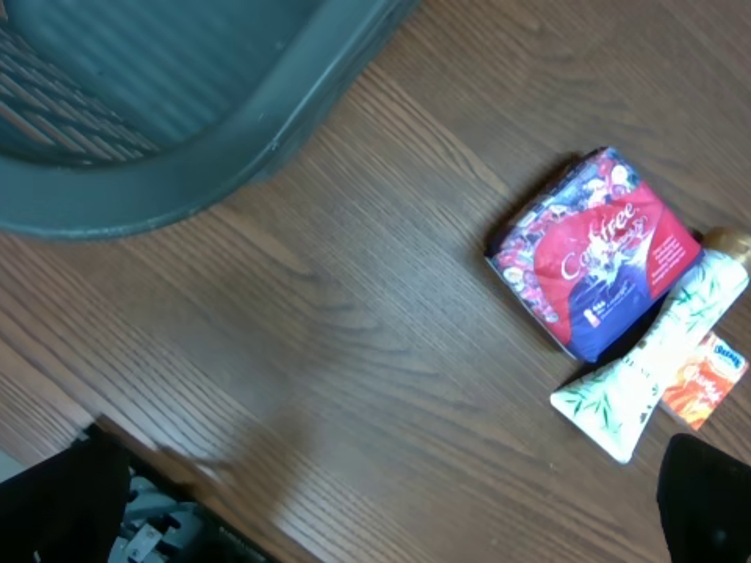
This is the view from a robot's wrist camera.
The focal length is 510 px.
<question>So how far away from us is the tube seen at column 607, row 401 in this picture? Roughly is fine.</question>
<answer>It's about 40 cm away.</answer>
<question>What would a ruler say the orange packet seen at column 715, row 366 is, lengthwise? Roughly is fine.</question>
<answer>Looks like 7 cm.</answer>
<question>What's the distance between the tube seen at column 607, row 401 and the orange packet seen at column 715, row 366? Roughly is fine.</question>
<answer>About 11 cm apart.</answer>
